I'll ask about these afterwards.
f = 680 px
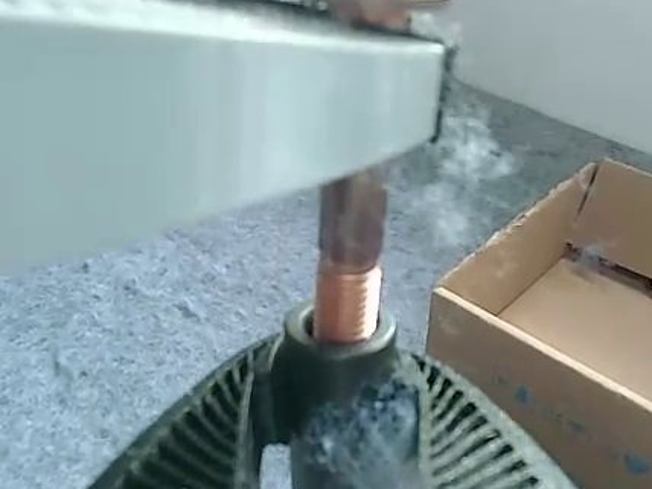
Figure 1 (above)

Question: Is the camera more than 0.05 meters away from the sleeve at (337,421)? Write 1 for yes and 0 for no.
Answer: 1

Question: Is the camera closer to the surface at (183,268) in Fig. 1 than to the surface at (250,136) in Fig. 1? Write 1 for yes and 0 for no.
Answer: 0

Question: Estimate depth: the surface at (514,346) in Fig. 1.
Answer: 0.245 meters

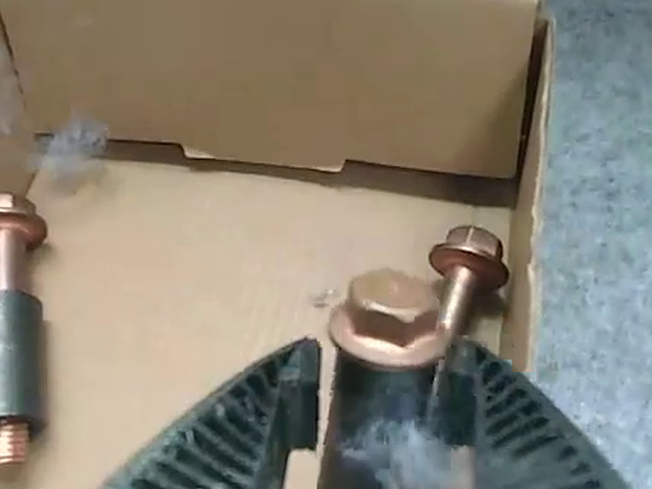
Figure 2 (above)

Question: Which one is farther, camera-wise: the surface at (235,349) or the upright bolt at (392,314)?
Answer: the surface at (235,349)

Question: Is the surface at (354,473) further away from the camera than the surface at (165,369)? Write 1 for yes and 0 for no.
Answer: 0

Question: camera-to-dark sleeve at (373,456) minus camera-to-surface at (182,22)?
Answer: -0.074 meters

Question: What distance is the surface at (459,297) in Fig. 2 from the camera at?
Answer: 0.165 meters

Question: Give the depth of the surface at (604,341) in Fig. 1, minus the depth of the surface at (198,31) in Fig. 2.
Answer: 0.126 meters

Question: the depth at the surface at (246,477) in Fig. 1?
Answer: 0.094 meters

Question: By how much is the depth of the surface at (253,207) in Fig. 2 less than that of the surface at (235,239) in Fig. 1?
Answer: 0.179 meters

